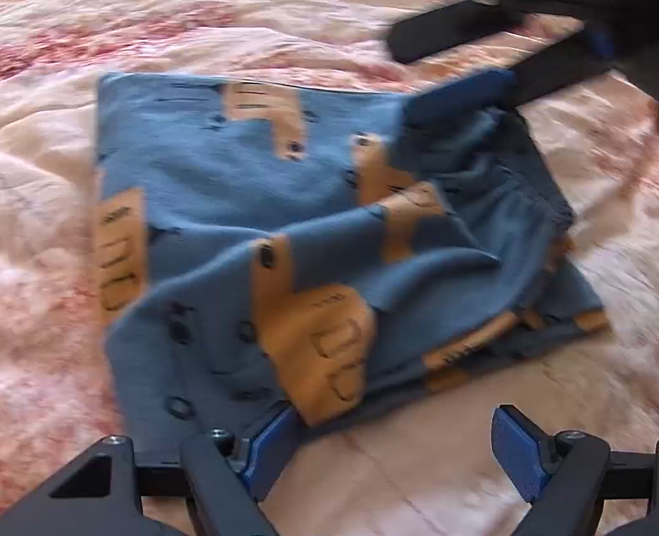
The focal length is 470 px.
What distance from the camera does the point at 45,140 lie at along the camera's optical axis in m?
0.23

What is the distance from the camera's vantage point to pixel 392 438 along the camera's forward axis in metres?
0.17

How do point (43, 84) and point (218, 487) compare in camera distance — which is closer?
point (218, 487)

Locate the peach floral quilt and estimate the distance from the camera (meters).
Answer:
(43, 51), 0.295 meters

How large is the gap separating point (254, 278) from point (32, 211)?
0.13 metres

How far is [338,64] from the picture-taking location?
12.75 inches

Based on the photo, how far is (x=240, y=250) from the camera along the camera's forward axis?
167 mm

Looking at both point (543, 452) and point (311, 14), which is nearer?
point (543, 452)

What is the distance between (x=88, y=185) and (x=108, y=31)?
0.22 m

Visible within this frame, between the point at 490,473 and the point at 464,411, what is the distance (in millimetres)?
28

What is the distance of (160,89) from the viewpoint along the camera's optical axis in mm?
222

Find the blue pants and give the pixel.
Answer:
(278, 229)

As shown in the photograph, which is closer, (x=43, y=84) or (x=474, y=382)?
(x=474, y=382)

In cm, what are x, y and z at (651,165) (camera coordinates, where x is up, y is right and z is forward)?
(10.4, 30.0, 36.4)

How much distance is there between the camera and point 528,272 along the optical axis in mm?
205

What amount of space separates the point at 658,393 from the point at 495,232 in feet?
0.40

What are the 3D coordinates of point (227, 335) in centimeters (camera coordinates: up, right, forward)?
(-2.3, -3.6, 16.0)

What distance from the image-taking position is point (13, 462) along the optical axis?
128mm

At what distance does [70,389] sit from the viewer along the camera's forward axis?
15.2 centimetres
